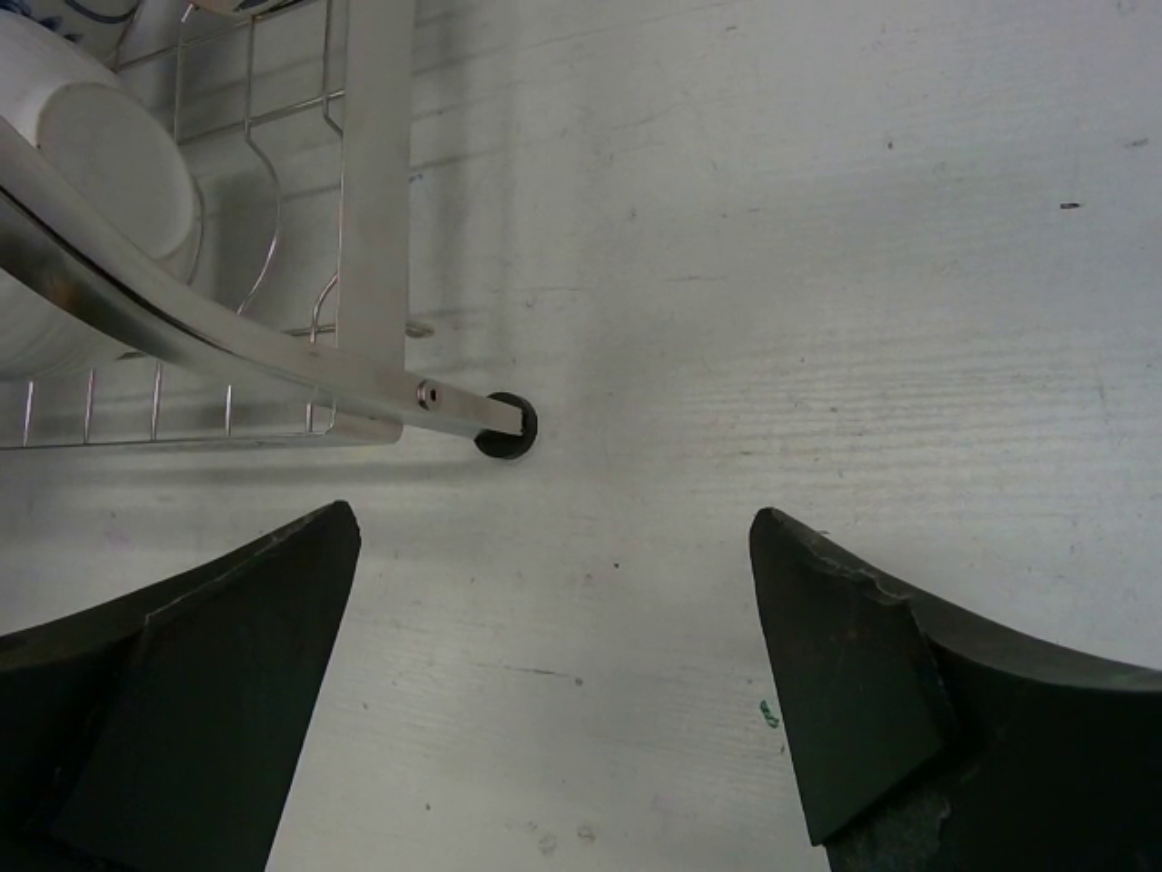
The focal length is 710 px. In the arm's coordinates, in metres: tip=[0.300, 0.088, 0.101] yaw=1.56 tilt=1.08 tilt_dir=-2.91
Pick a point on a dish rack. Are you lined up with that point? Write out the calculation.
Dish rack: pixel (293, 358)
Going straight down, the gripper lands at: (673, 534)
Offset right in the image ≈ -0.049 m
Offset up in the image ≈ 0.035 m
Image right, in the arm's axes = (cos(yaw), sin(yaw)) = (cos(1.56), sin(1.56)) = (0.011, 1.000)
Image up, in the arm's axes = (-sin(yaw), cos(yaw)) = (-1.000, 0.011)
Move = offset right * image right + offset up * image up = -0.049 * (0.011, 1.000) + 0.035 * (-1.000, 0.011) = (-0.036, -0.049) m
Goal = tip + move = (0.300, 0.088) + (-0.036, -0.049) = (0.264, 0.039) m
Length of the move = sqrt((-0.036)^2 + (-0.049)^2) = 0.061 m
Lined up (within 0.02 m)? 0.061 >= 0.02, so no
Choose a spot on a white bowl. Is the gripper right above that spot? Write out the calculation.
White bowl: pixel (66, 104)
Going straight down, the gripper lands at: (673, 534)
Offset right in the image ≈ -0.146 m
Offset up in the image ≈ 0.121 m
Image right, in the arm's axes = (cos(yaw), sin(yaw)) = (cos(1.56), sin(1.56)) = (0.011, 1.000)
Image up, in the arm's axes = (-sin(yaw), cos(yaw)) = (-1.000, 0.011)
Move = offset right * image right + offset up * image up = -0.146 * (0.011, 1.000) + 0.121 * (-1.000, 0.011) = (-0.123, -0.145) m
Goal = tip + move = (0.300, 0.088) + (-0.123, -0.145) = (0.177, -0.057) m
Length of the move = sqrt((-0.123)^2 + (-0.145)^2) = 0.190 m
Lined up (within 0.02 m)? 0.190 >= 0.02, so no
